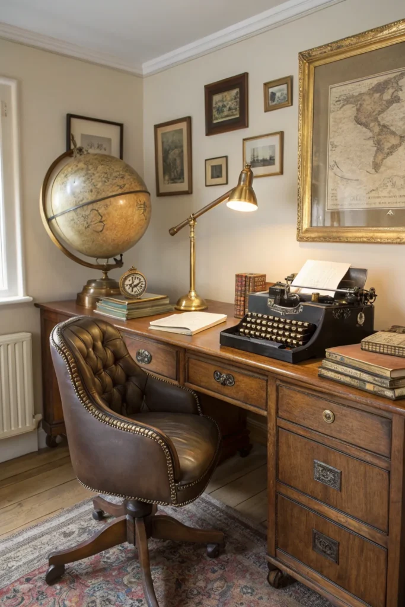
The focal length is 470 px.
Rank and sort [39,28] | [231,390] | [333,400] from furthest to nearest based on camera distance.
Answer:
[39,28]
[231,390]
[333,400]

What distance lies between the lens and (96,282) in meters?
3.00

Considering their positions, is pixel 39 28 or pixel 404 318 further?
pixel 39 28

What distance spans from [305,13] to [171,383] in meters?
2.00

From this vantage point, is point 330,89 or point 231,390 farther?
point 330,89

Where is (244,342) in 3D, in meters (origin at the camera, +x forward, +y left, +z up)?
(1.92, -0.17, -0.16)

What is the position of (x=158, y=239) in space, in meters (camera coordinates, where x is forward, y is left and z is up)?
(3.51, 0.32, 0.48)

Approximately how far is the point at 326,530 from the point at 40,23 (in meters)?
2.99

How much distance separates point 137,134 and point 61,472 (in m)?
2.39

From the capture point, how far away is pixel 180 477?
1734mm

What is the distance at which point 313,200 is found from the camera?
98.5 inches

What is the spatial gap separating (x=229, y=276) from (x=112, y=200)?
2.89ft

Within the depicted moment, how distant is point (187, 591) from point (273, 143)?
2.24m

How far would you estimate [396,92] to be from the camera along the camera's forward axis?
2127 mm

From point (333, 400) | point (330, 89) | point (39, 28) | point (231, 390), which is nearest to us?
point (333, 400)

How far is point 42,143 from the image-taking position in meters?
3.03

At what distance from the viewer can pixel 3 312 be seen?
2.96 m

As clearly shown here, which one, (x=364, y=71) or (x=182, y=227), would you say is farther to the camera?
(x=182, y=227)

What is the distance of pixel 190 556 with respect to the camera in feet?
6.97

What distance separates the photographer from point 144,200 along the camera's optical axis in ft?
9.35

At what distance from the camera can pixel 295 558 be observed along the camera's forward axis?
1818 mm

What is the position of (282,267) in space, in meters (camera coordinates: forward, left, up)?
(2.73, -0.46, 0.21)

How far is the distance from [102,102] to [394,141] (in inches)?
80.3
